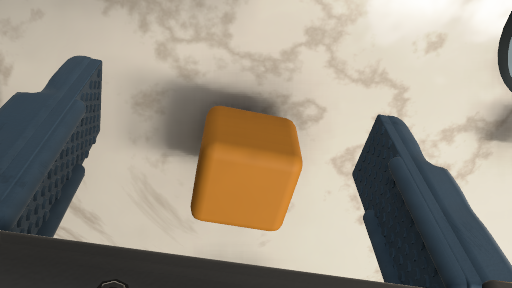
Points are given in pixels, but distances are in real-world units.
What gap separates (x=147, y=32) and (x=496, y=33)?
225 millimetres

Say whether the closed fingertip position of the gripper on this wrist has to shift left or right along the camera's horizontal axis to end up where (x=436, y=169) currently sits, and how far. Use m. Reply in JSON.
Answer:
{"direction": "right", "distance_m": 0.059}

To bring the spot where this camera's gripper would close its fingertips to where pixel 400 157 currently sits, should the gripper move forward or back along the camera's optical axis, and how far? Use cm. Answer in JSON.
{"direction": "back", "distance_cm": 2.3}

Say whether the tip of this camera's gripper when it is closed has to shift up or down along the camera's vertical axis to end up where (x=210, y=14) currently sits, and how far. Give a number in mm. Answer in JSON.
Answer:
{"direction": "up", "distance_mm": 73}

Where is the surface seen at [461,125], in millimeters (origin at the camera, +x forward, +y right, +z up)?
(316, 152, 14)

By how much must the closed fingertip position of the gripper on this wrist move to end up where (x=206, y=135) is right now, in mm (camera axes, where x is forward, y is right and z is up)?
(96, -23, -3)

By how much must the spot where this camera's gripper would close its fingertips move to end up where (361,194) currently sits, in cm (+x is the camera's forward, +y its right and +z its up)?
(0.1, 4.4, -2.6)

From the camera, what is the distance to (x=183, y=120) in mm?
309

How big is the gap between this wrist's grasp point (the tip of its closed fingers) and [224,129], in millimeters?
100

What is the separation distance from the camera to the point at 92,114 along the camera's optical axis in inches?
5.43

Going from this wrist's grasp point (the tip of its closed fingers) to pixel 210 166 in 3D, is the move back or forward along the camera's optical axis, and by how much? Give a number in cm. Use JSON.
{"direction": "forward", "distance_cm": 8.8}

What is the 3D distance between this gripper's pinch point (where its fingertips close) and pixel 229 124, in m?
0.11

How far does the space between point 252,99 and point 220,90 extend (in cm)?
2.3

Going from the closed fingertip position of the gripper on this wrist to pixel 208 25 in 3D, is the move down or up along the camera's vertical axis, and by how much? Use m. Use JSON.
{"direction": "up", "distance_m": 0.067}

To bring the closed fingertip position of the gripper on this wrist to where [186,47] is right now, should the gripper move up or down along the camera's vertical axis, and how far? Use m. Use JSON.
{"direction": "up", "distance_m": 0.055}

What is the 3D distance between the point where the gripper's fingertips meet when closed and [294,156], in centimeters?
9.9

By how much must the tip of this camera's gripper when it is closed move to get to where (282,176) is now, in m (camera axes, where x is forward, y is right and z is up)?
(0.093, 0.021, -0.027)

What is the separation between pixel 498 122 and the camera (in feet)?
1.03

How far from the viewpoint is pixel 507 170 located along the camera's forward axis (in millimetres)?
340

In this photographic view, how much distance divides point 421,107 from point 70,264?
11.39 inches
